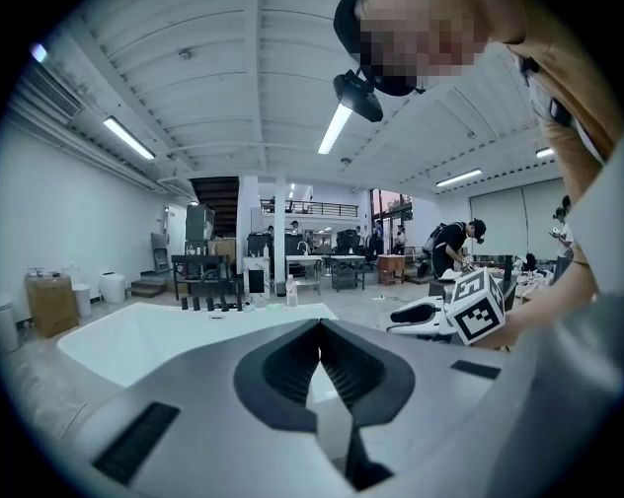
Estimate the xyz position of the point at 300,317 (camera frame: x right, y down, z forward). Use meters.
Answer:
(-0.071, 0.423, 0.878)

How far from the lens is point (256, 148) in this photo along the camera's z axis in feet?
8.02

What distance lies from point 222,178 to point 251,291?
2841mm

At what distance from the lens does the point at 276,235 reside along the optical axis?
305.7 centimetres

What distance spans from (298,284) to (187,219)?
9.644ft

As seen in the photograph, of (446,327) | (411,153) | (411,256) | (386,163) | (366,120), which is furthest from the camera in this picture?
(411,256)

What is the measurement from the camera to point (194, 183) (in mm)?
3071

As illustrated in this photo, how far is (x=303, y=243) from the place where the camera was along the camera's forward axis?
3324 millimetres

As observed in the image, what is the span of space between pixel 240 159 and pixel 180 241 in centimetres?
356.0

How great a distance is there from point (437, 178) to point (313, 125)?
3.67 metres

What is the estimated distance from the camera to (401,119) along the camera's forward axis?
1.47 meters

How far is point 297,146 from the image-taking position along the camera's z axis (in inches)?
91.79

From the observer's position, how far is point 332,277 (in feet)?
11.56

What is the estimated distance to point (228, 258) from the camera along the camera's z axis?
288.3 cm

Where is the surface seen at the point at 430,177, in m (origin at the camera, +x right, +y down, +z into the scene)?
(3.220, -1.938, 3.168)

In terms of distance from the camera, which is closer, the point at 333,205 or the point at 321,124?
the point at 321,124

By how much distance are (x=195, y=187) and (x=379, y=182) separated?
4.89 m

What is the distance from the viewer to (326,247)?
4.07 metres

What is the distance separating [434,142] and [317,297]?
3723mm

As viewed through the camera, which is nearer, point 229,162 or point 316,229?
point 229,162

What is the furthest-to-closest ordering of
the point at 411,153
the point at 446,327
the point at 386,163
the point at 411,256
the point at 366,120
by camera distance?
the point at 411,256 > the point at 386,163 > the point at 411,153 > the point at 366,120 > the point at 446,327

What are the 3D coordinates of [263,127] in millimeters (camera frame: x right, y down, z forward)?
(-780, -1912, 1912)

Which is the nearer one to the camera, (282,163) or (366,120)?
(366,120)
